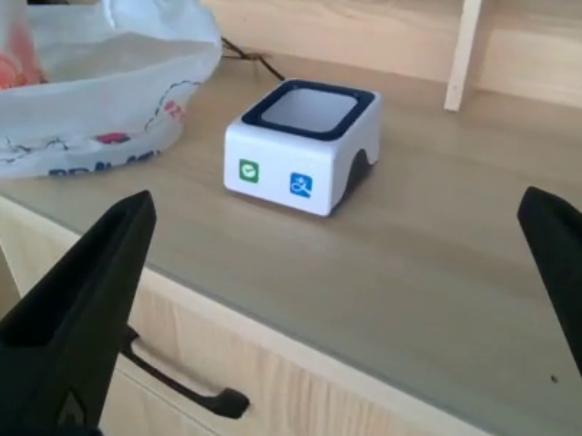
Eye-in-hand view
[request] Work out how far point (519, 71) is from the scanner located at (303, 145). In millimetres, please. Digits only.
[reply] 374
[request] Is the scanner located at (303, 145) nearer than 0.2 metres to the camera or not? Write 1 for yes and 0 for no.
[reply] 0
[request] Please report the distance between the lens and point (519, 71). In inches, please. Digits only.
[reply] 21.9
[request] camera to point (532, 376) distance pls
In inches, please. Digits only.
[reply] 8.9
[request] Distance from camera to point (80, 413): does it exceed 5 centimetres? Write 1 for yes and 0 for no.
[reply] 1
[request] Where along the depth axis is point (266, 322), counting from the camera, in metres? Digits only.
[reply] 0.262
